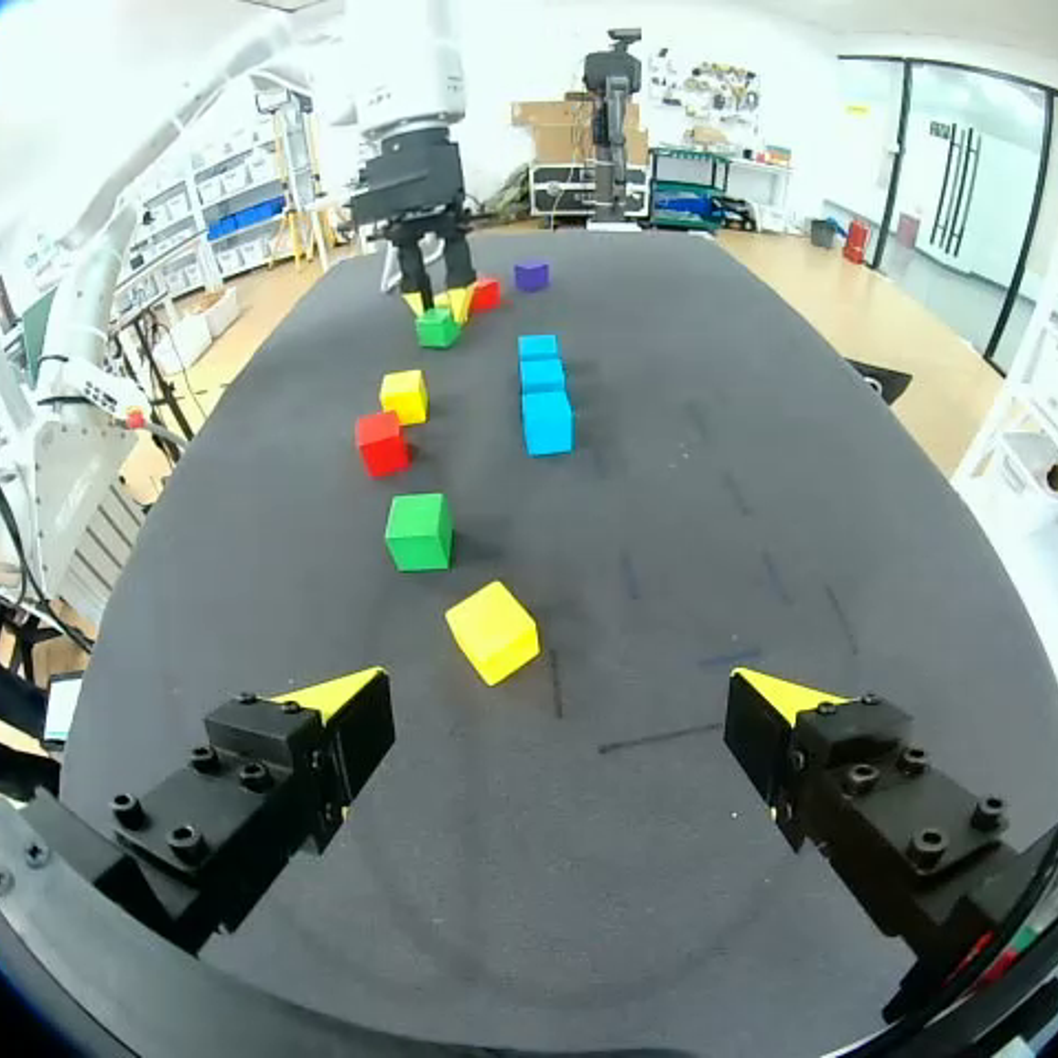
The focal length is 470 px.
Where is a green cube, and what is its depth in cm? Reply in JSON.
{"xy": [417, 523], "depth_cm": 23.3}
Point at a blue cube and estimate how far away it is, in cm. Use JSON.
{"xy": [545, 408], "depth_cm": 29.9}
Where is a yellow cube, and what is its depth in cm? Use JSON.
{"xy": [497, 633], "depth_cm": 19.1}
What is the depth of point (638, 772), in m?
0.18
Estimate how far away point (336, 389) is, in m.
0.38
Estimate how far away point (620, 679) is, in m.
0.21
